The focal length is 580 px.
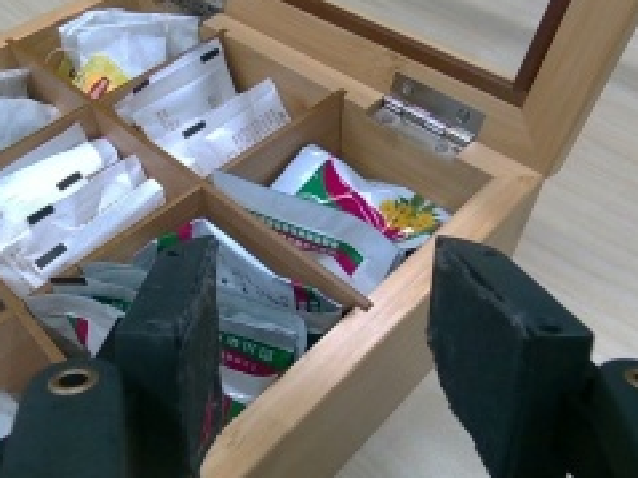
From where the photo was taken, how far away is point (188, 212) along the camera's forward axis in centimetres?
18.6

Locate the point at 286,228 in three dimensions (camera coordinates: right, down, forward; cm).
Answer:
(-1.1, -0.3, 18.6)

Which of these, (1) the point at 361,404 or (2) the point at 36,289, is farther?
(1) the point at 361,404

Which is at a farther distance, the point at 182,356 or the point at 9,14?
the point at 9,14

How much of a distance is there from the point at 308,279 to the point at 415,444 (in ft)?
0.280

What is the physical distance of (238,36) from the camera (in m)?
0.252

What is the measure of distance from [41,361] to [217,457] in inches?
2.86

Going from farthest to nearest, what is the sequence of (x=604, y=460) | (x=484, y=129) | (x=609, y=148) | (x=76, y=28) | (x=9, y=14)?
(x=9, y=14), (x=609, y=148), (x=76, y=28), (x=484, y=129), (x=604, y=460)

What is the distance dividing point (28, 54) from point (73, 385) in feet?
0.731

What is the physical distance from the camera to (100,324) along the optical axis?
15.9 cm

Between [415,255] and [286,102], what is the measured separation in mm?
104

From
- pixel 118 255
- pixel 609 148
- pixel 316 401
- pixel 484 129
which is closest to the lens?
pixel 316 401

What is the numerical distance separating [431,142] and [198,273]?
0.466 feet

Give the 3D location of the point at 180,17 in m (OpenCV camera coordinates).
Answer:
(-0.064, -0.102, 0.263)

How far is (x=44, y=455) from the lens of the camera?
0.055m

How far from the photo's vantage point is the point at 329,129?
22.7 centimetres

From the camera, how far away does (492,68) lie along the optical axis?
20.8 centimetres

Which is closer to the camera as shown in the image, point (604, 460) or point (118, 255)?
point (604, 460)

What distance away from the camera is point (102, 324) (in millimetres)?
159

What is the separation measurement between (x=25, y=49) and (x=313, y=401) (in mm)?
213

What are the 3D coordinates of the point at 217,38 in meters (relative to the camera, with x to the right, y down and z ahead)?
(-0.046, -0.089, 0.256)

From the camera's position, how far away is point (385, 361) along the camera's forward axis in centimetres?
17.4

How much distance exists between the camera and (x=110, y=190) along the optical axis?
20.9 centimetres
